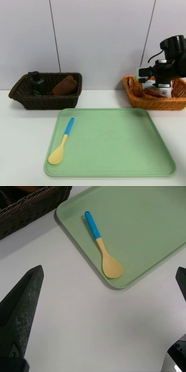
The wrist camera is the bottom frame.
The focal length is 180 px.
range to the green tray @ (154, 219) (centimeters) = 43.8
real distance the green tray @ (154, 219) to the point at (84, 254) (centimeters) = 19.5
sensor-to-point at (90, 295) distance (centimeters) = 38.1
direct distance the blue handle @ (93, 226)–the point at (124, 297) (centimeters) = 17.9
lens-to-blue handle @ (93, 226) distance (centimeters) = 41.4
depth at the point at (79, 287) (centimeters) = 38.8
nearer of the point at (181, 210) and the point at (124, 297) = point at (124, 297)
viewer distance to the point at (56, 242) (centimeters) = 42.5
